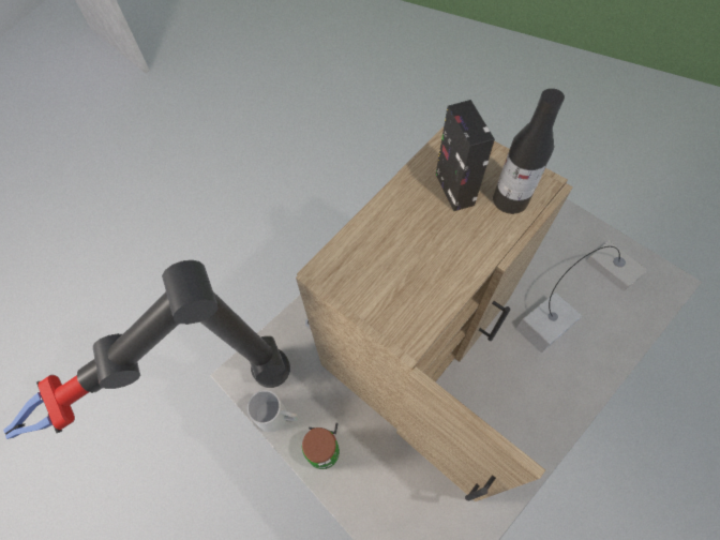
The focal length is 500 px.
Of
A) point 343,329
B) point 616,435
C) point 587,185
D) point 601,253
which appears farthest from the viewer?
point 587,185

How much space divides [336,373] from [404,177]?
1.671 feet

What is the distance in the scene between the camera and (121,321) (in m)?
2.169

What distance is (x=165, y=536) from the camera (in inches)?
69.45

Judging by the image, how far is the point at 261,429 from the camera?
3.793ft

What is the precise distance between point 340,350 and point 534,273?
63.6cm

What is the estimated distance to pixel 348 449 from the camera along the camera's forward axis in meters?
1.148

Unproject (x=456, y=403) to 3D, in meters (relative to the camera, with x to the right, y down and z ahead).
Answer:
(0.137, 0.190, 0.723)

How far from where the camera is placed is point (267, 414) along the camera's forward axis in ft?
3.884

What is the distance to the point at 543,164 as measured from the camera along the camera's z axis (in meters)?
0.767

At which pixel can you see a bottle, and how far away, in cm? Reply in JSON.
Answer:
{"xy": [528, 155], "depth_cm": 75.0}

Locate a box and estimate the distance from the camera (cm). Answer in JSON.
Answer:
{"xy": [463, 154], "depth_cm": 76.6}

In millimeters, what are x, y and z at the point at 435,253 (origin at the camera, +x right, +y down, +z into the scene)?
(125, -28, 840)

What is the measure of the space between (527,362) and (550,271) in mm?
267

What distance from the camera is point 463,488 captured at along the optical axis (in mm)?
1075

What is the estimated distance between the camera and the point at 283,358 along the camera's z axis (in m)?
1.217

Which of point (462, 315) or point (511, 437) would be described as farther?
point (511, 437)

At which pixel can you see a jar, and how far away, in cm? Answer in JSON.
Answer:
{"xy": [320, 448], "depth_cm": 105.3}

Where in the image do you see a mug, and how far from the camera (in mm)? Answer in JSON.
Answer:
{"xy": [267, 410], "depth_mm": 1187}

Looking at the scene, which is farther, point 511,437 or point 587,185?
point 587,185

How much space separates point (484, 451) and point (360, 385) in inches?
14.76
